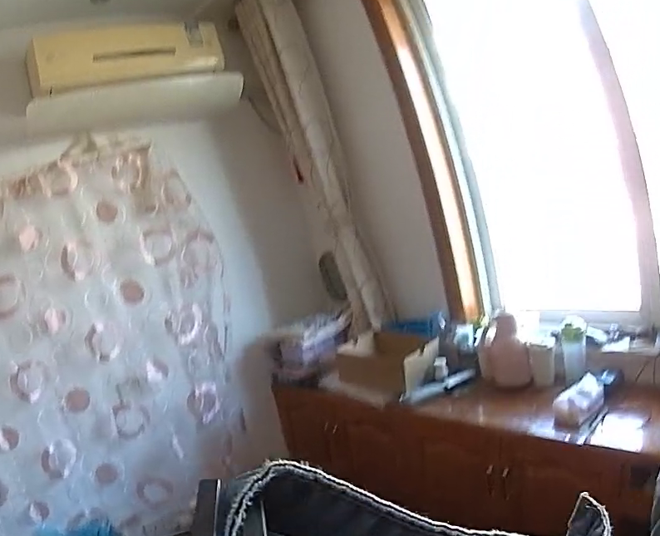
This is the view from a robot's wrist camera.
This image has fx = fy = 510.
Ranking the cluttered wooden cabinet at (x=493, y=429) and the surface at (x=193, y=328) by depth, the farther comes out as the surface at (x=193, y=328).
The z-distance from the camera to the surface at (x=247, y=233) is 2.14 metres.
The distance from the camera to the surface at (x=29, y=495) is 1.47 metres.
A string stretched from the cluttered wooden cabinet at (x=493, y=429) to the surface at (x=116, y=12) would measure 2.15 metres.
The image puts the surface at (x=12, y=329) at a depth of 1.52 metres.
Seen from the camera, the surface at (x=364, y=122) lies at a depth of 2.00 metres.
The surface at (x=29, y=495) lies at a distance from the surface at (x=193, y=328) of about 0.91 metres.
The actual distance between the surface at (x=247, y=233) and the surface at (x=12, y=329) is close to 1.03 metres.
